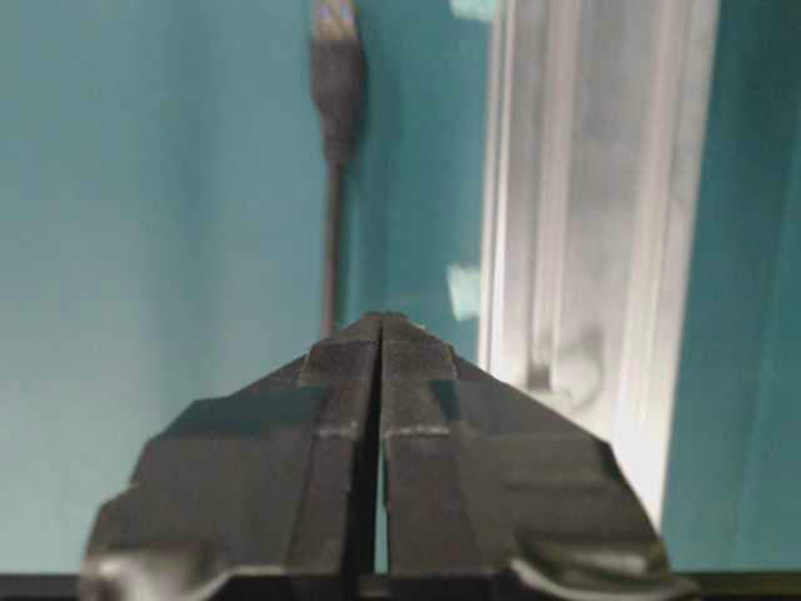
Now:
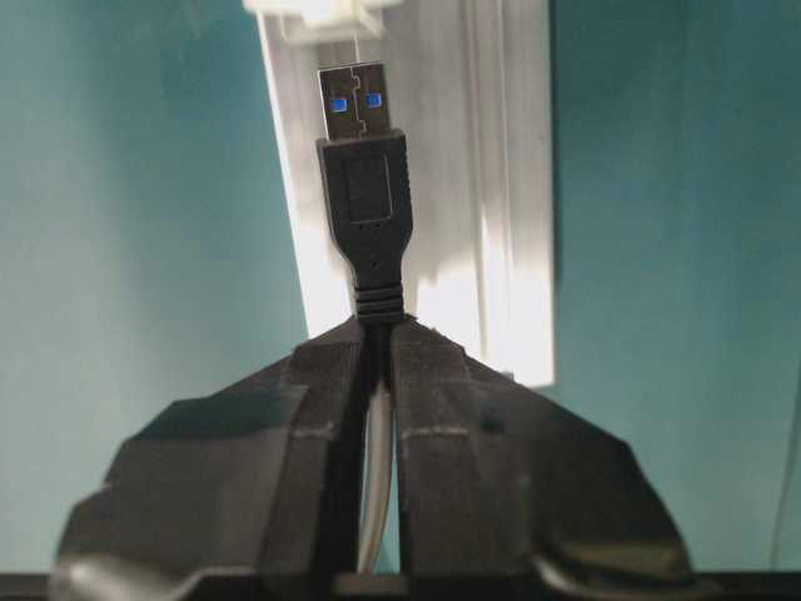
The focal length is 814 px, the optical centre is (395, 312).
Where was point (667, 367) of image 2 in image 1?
out of view
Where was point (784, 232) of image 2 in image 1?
[800, 566]
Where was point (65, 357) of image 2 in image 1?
out of view
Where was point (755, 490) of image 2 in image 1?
out of view
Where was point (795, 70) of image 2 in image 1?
out of view
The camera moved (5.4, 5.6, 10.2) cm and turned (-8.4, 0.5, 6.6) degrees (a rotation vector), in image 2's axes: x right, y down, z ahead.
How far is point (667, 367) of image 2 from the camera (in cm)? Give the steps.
In image 1: out of view, so can't triangulate
Estimated depth ≈ 24.1 cm
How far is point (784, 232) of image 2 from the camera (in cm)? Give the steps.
In image 1: (800, 566)
Lens distortion: small
Corrected for the turn = (800, 566) rotated by (8.4, -0.5, -6.6) degrees = (798, 394)
Parallax in y = 394 − 232 = 162 px
Pixels from centre = 394 − 312 = 82 px
Depth = (focal length × move down − pixels from centre × move ahead) ÷ parallax = (814 × 5.6 − 82 × 10.2) ÷ 162 = (4558.4 − 836.4) ÷ 162 = 3722 ÷ 162 = 23.0 cm
